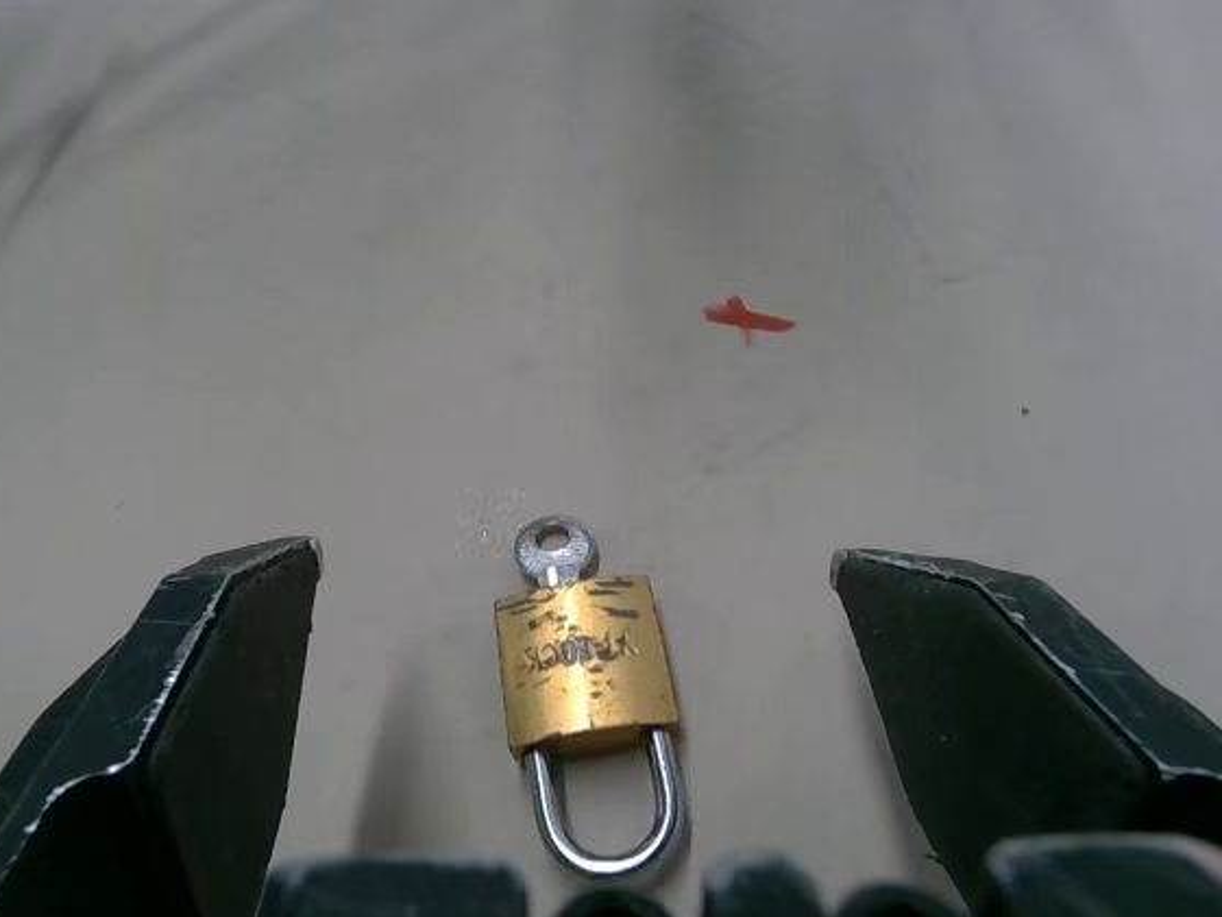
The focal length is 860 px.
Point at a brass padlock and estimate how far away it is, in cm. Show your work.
Pixel: (584, 669)
Edges: (506, 705), (671, 687)
Size in the image = sqrt((671 - 506)^2 + (705 - 687)^2) = 166 px
Actual size: about 2.2 cm
Distance = focal length * actual size / size in the image = 860 * 2.2 / 166 = 11.4 cm
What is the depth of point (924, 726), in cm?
8.5
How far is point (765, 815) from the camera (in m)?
0.11
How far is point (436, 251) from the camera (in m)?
0.18
